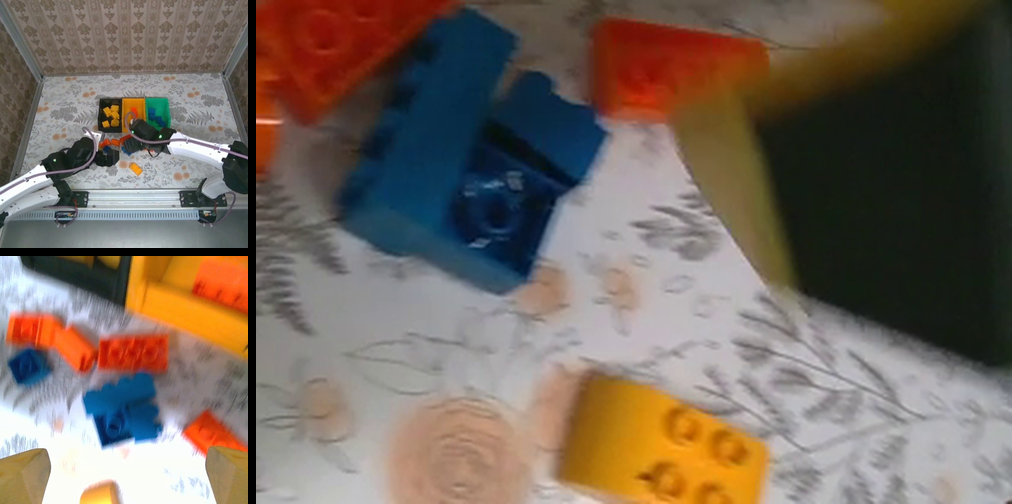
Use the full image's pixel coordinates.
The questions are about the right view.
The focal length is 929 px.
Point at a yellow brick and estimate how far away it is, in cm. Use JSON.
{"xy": [665, 462], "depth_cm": 25.4}
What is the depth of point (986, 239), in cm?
12.0
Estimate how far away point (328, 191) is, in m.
0.258
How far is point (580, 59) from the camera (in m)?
0.306
